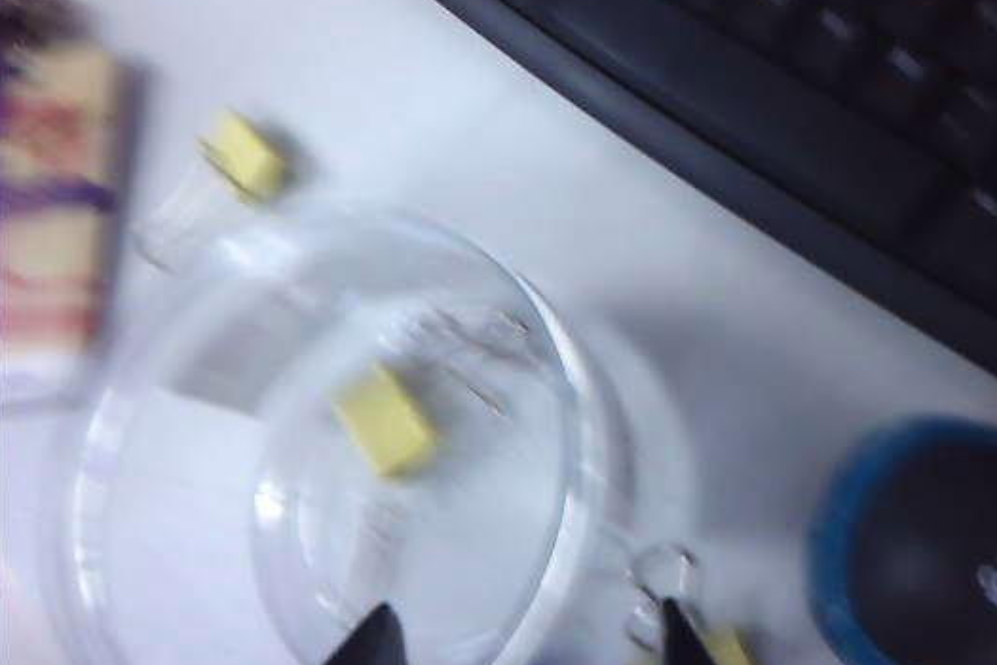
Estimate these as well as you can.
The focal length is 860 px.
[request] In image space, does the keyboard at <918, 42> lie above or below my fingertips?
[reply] Above
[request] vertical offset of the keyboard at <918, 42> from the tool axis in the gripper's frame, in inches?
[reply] Up 0.9 inches
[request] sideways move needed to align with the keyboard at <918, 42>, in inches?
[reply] Right 3.0 inches
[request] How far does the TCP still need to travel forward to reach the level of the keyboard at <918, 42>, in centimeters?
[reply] 13.9 centimeters
